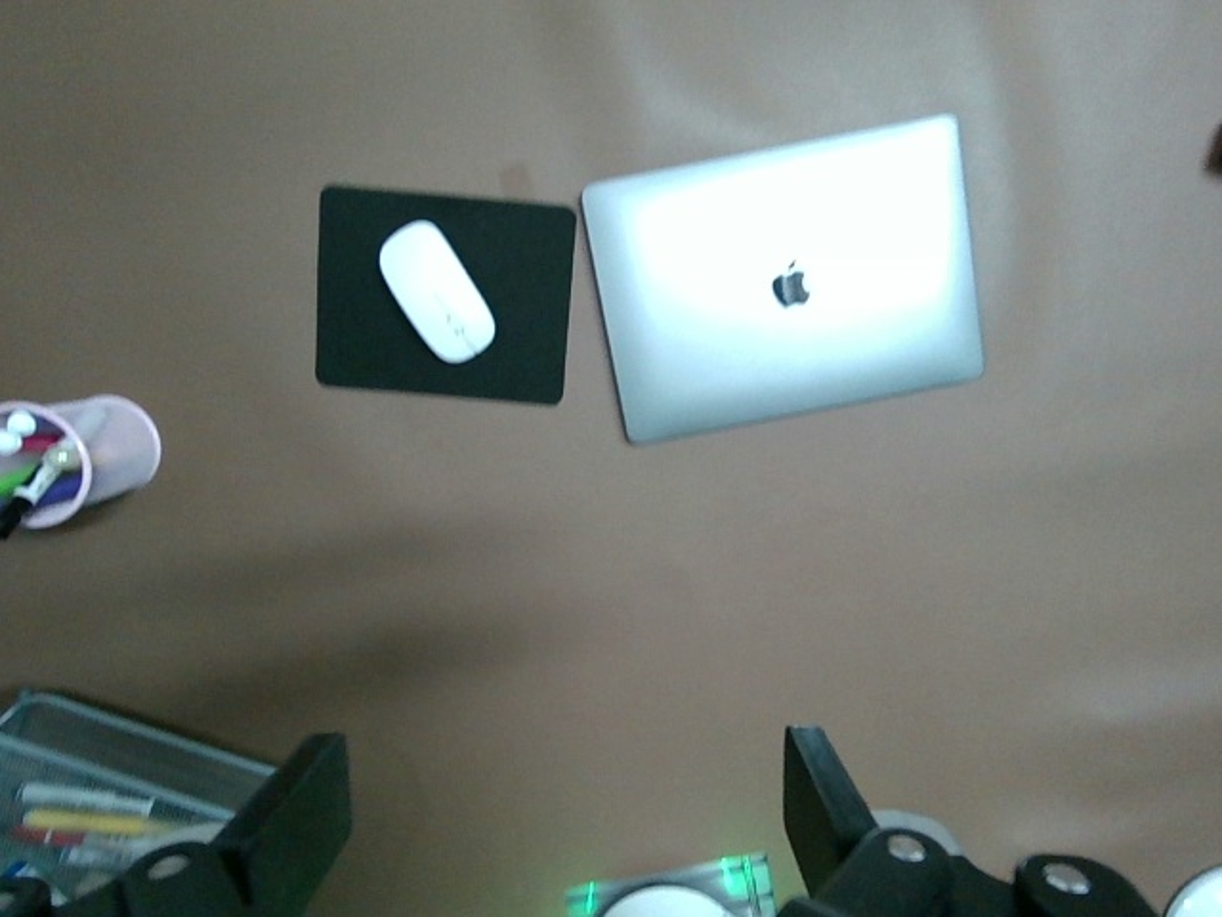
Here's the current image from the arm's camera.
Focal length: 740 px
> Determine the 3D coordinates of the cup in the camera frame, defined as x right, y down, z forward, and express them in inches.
(-15.5, -0.3, 22.9)
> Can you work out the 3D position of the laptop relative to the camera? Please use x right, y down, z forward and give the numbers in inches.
(5.7, -6.0, 23.7)
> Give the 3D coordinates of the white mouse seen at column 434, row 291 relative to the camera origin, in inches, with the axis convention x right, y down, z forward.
(-5.7, -5.5, 23.0)
